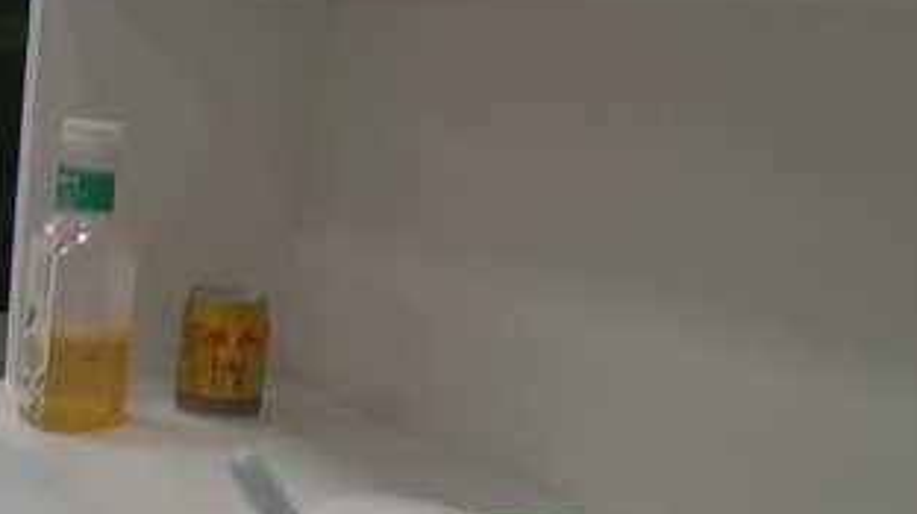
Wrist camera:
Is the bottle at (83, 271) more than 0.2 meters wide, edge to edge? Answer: no
